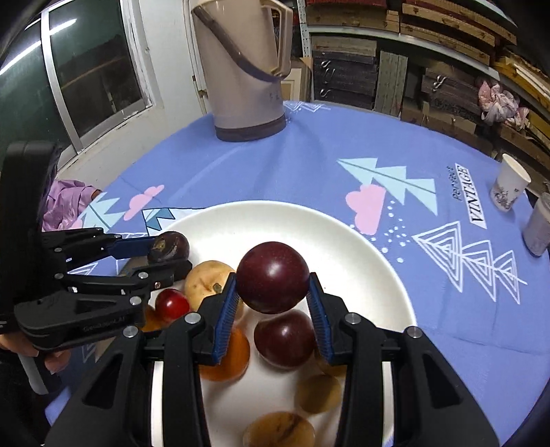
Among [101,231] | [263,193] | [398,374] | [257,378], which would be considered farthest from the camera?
[263,193]

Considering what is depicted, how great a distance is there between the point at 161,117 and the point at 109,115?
365mm

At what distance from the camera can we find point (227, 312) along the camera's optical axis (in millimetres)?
85

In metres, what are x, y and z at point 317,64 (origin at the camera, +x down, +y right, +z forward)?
(-0.976, 0.275, 0.976)

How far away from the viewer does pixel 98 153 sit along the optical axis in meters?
0.839

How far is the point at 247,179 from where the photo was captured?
296 mm

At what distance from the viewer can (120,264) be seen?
21.6 cm

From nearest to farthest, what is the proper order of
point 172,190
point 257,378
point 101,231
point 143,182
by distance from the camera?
point 257,378
point 101,231
point 172,190
point 143,182

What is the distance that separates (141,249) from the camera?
168 millimetres

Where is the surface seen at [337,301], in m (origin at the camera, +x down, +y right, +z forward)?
(0.033, 0.029, 0.086)

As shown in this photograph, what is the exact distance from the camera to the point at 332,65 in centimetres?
93.5

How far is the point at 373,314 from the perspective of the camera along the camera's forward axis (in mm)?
138

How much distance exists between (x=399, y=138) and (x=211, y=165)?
369 millimetres

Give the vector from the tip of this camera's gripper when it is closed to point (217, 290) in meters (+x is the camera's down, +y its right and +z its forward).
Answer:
(0.007, -0.039, 0.009)

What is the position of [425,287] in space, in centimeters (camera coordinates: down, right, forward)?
(5.9, 14.8, 15.7)

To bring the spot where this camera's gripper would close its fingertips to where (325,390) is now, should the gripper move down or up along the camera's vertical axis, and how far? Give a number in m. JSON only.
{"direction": "down", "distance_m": 0.062}

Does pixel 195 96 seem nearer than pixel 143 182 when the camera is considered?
No

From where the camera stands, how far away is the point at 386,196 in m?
0.243

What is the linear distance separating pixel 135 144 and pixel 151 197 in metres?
1.066

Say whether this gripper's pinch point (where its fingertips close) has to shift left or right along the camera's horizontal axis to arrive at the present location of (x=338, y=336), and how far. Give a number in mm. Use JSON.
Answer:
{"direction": "right", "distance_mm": 23}

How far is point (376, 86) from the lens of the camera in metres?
0.908

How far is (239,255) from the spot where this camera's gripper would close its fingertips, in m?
0.075

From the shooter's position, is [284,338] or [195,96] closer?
[284,338]

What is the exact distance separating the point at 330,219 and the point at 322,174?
0.127 meters

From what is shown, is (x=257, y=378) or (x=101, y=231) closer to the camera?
(x=257, y=378)

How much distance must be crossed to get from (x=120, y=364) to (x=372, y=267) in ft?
0.546

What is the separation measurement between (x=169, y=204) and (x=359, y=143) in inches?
13.05
